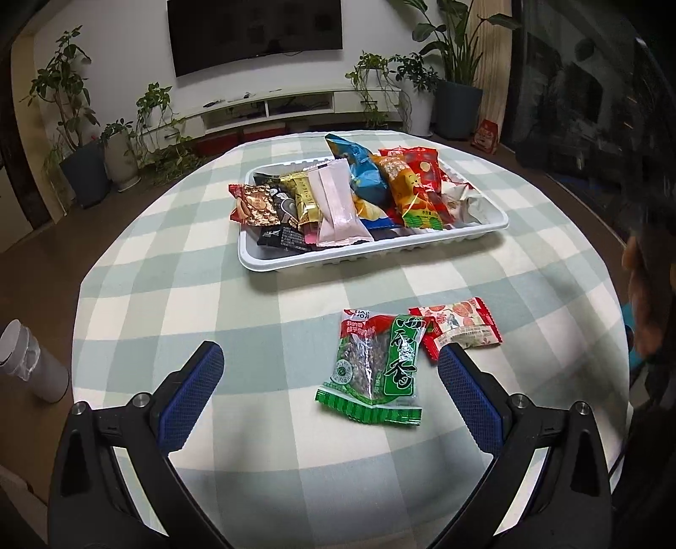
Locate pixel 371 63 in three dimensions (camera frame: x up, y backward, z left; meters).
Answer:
(1.717, -1.624, -0.340)

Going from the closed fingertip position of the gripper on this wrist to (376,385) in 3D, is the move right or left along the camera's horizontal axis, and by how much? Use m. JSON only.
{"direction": "right", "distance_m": 0.030}

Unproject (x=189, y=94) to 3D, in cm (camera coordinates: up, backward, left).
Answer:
(149.8, -159.3, 119.2)

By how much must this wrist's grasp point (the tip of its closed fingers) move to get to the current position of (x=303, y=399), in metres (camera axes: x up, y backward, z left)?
(-0.052, -0.031, 0.017)

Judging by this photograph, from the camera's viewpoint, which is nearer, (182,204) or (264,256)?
(264,256)

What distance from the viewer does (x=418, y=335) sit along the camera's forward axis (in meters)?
0.165

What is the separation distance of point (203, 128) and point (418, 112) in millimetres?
1853

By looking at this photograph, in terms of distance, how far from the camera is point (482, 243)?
26.5 cm

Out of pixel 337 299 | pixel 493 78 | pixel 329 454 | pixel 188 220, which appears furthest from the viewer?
pixel 493 78

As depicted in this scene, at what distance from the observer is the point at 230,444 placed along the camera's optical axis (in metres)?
0.137

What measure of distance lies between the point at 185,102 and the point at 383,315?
2.424 meters

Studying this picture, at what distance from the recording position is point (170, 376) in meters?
0.078

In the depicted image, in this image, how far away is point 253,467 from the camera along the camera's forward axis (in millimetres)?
127

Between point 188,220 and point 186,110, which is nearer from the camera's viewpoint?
point 188,220

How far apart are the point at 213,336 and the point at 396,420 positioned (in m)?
0.155

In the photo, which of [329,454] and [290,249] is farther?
[290,249]

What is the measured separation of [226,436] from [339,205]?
0.705 ft

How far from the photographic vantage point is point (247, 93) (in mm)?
1734

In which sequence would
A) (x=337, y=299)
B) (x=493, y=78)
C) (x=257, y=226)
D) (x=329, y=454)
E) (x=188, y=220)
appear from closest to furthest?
(x=329, y=454) < (x=337, y=299) < (x=257, y=226) < (x=188, y=220) < (x=493, y=78)

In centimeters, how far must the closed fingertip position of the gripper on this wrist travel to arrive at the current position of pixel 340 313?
8.0

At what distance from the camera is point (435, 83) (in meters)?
1.740

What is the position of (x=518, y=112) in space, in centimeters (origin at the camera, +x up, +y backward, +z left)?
(172.9, -186.8, -204.0)

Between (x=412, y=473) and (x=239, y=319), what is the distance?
17.7 cm

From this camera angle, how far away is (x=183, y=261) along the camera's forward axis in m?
0.265

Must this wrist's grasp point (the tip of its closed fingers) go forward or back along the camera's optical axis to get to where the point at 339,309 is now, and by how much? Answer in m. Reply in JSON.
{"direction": "forward", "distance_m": 0.083}

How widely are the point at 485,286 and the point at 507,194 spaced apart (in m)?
0.235

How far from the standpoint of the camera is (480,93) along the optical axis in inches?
67.43
